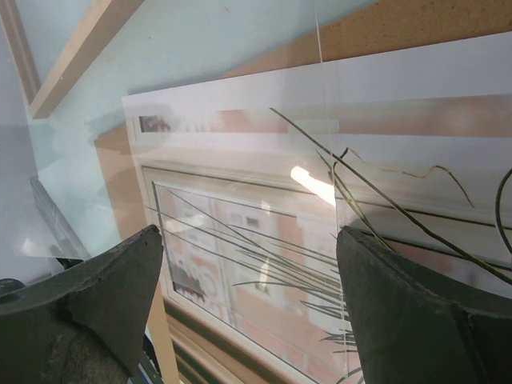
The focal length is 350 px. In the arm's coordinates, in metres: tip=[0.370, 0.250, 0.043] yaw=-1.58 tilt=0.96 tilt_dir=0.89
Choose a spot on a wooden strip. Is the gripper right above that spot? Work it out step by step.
Wooden strip: pixel (107, 15)
Going straight down, the gripper lands at: (294, 213)
Error right in the image ≈ -0.170 m
Error up in the image ≈ 0.100 m
Image right, in the arm's axes = (cos(yaw), sin(yaw)) = (cos(-1.58), sin(-1.58)) = (-0.009, -1.000)
Image up, in the arm's axes = (-sin(yaw), cos(yaw)) = (1.000, -0.009)
Move = error right × image right + error up × image up = -0.170 × (-0.009, -1.000) + 0.100 × (1.000, -0.009) = (0.102, 0.169) m
Target = tip + move = (0.370, 0.250) + (0.102, 0.169) = (0.472, 0.419) m
Length of the move = √(0.102² + 0.169²) = 0.197 m
Lined up (within 0.02 m)? 0.197 ≥ 0.02, so no
